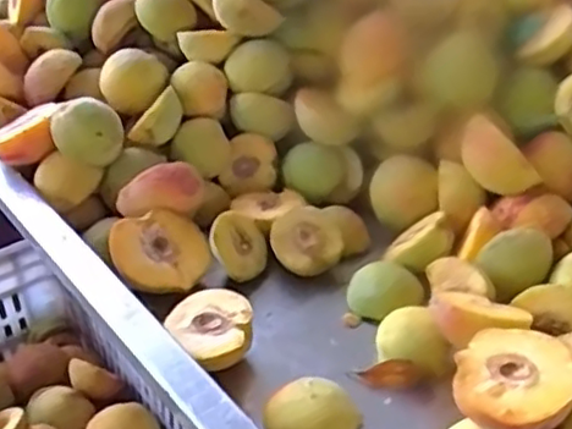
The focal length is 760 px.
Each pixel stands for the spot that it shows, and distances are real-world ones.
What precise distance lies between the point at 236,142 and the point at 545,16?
0.965ft

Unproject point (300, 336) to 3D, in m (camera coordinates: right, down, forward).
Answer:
(0.011, 0.092, 0.576)

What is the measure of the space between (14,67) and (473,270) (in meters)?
0.48

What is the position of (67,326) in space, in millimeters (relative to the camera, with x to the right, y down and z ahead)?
(-255, 131, 891)

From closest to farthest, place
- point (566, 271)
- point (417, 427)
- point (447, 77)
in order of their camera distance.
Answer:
point (417, 427) < point (566, 271) < point (447, 77)

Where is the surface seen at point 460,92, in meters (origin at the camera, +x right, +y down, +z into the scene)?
(0.150, -0.106, 0.655)

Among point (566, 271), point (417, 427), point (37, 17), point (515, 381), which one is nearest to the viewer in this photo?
point (515, 381)

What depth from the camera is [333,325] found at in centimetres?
58.8

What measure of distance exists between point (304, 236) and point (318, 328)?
0.249ft

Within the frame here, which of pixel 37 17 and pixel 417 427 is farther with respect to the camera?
pixel 37 17

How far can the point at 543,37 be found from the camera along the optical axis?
2.134 ft

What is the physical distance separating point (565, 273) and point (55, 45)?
51.6 cm

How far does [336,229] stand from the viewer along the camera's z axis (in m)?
0.63

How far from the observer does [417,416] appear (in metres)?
0.50

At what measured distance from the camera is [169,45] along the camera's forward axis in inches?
28.68

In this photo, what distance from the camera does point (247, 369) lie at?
54.1cm

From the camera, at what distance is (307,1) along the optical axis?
28.34 inches

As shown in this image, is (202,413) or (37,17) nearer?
(202,413)

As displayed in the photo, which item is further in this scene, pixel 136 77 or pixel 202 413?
pixel 136 77

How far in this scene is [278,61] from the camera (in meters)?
0.69

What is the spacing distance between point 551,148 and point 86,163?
38.8 centimetres

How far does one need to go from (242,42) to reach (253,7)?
35 millimetres

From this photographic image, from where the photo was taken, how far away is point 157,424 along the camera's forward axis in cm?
77.3
